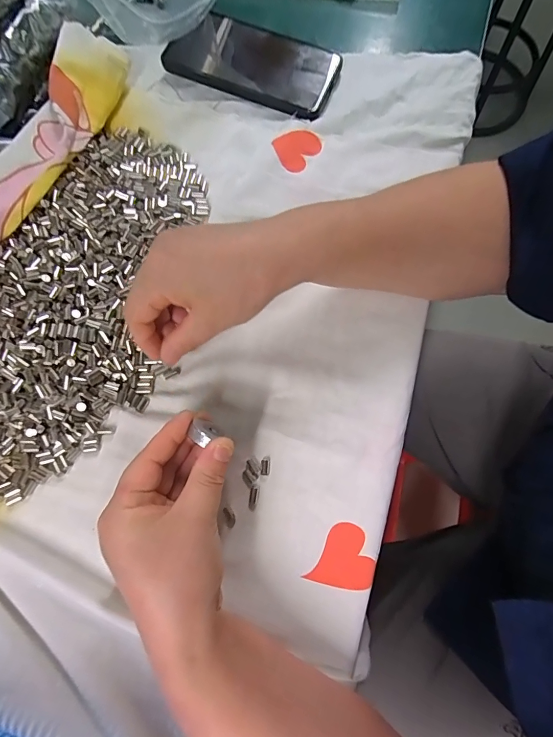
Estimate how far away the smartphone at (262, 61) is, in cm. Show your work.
Opposite edges: (170, 41), (329, 97)
Physical size parallel to the image plane: about 16.2 cm
Apparent size = sqrt((329 - 170)^2 + (97 - 41)^2) = 169 px
Focal length: about 390 px
Depth = focal length * physical size / apparent size = 390 * 16.2 / 169 = 37.4 cm
